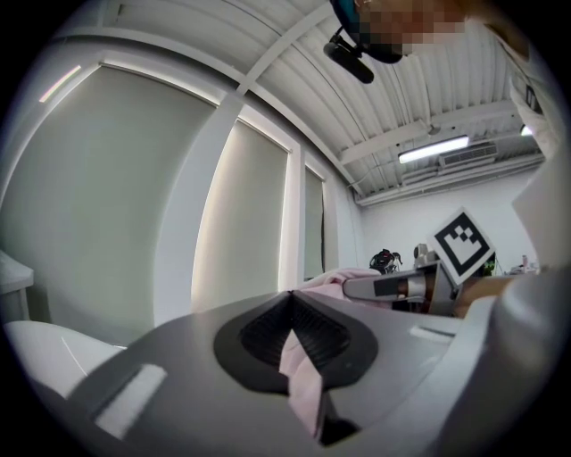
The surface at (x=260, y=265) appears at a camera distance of 43 in.
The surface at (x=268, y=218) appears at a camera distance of 49 in.
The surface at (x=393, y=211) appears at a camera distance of 97 in.
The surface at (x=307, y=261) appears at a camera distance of 62 in.
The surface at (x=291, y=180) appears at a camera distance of 57 in.
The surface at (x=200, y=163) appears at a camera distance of 29 in.
